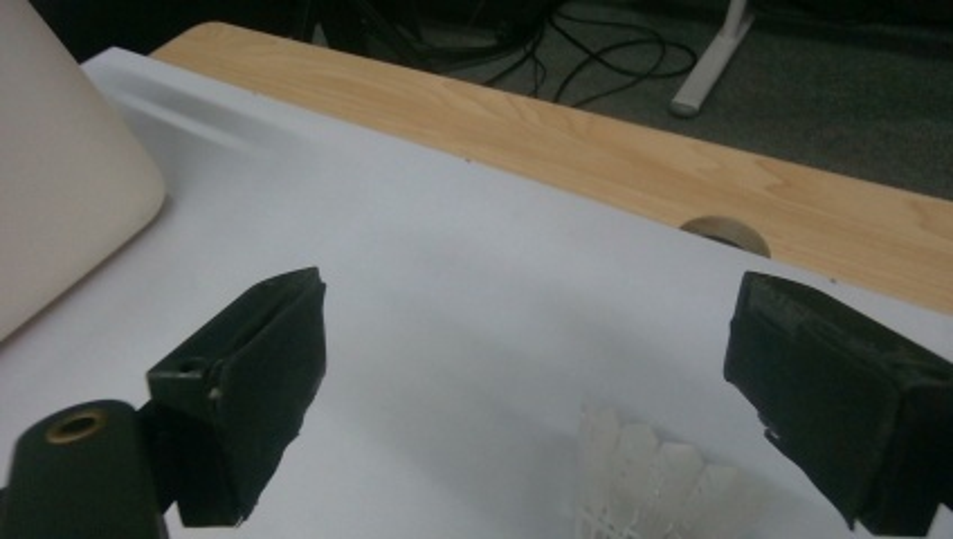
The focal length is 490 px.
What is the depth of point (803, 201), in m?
0.28
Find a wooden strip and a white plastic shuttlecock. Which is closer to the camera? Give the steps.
Wooden strip: pixel (852, 230), depth ≈ 26.5 cm
White plastic shuttlecock: pixel (639, 508), depth ≈ 17.9 cm
Depths: 17.9 < 26.5
Closer to the camera: white plastic shuttlecock
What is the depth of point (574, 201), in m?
0.28
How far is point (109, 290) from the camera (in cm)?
27.4
